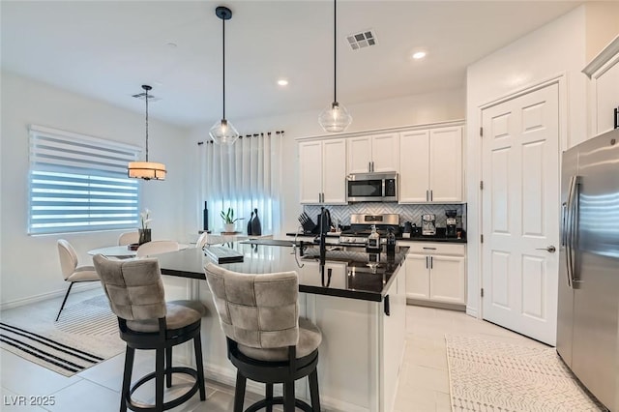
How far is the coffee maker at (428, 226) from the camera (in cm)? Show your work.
Edge pixels: (428, 213), (428, 235)
True size: about 31.8 cm
Size in the image = 235 - 213 = 22 px
Focal length: about 290 px
Distance = focal length * true size / size in the image = 290 * 31.8 / 22 = 419.2 cm
